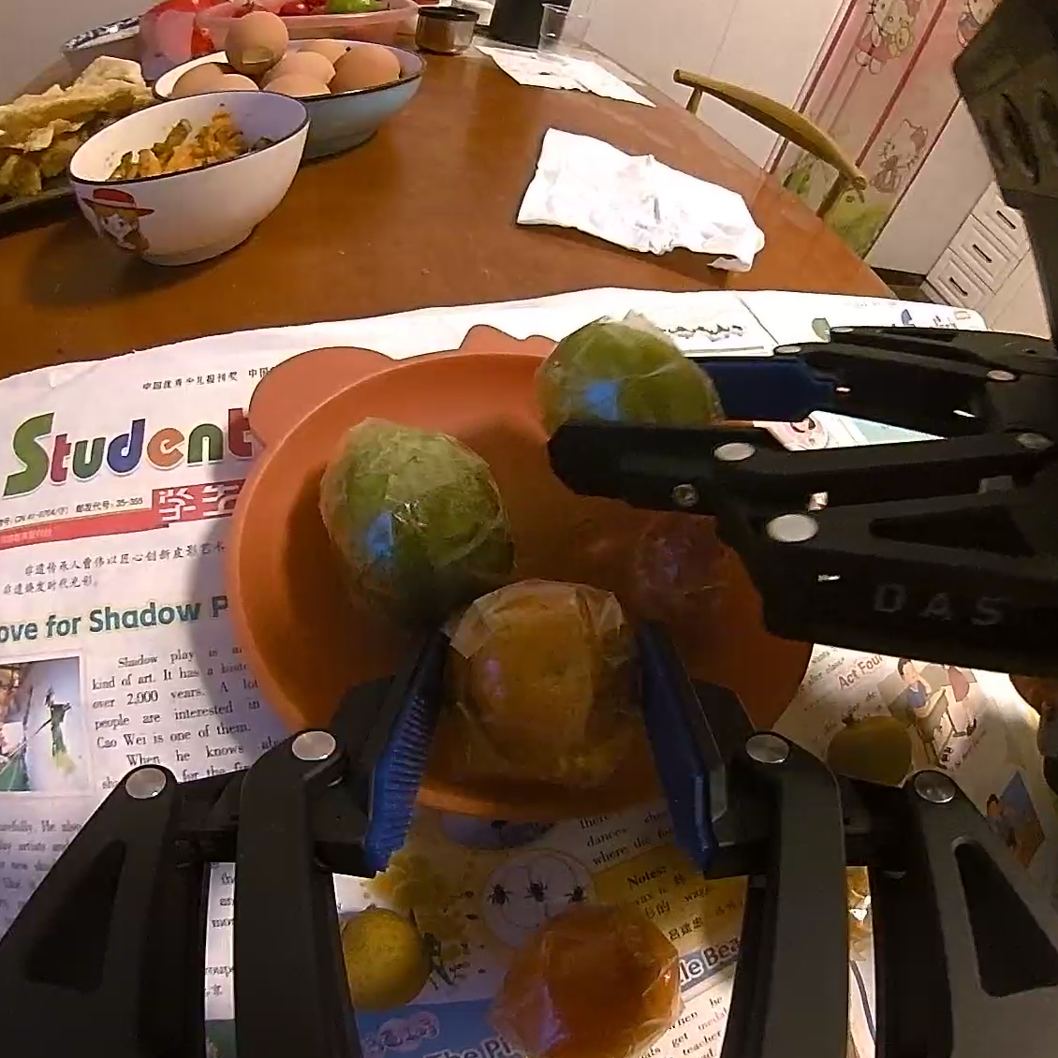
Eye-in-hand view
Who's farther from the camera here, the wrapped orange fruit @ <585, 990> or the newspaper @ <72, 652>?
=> The newspaper
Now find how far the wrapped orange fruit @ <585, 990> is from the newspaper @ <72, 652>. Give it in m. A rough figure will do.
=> 0.15m
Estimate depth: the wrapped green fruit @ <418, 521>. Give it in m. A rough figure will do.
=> 0.12m
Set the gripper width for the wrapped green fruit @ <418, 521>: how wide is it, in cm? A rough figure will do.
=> 4cm
